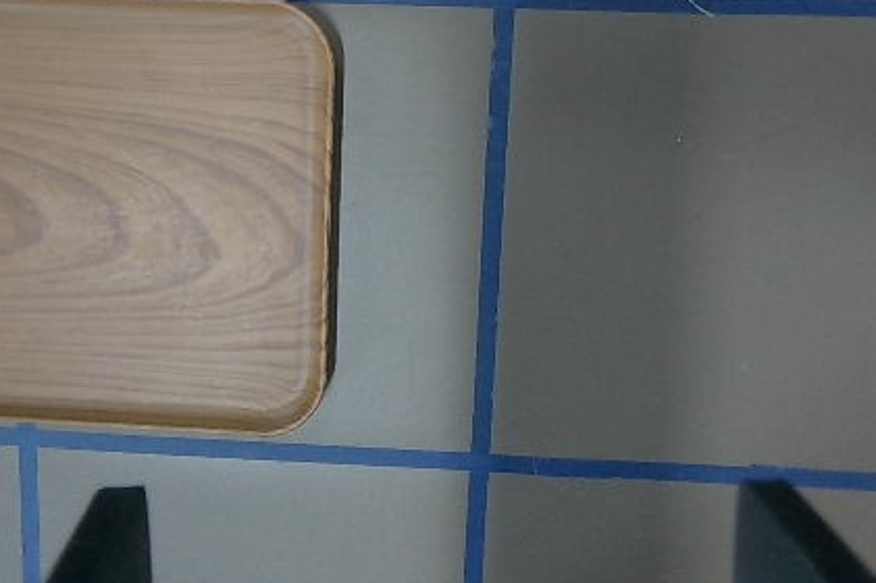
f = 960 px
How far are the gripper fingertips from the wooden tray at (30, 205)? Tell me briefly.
From the end effector fingertips to the wooden tray at (30, 205) it is 38.0 cm.

